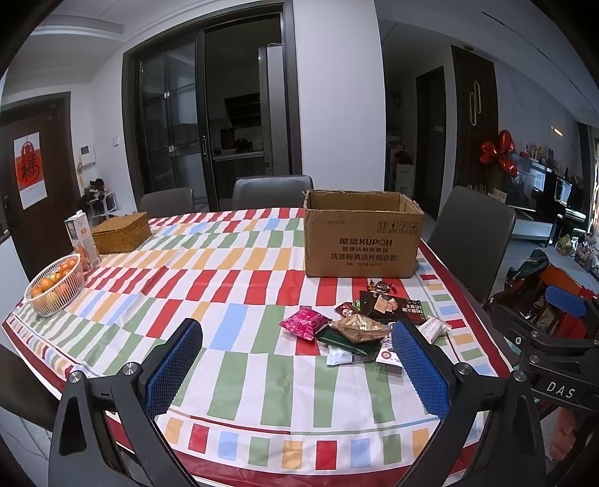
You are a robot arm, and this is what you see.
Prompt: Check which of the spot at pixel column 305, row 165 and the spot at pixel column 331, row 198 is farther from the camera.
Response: spot at pixel column 305, row 165

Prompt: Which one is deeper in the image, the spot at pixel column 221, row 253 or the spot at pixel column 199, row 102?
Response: spot at pixel column 199, row 102

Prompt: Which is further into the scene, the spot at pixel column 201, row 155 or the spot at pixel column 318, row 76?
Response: spot at pixel column 201, row 155

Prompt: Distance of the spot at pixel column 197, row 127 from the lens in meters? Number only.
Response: 1.50

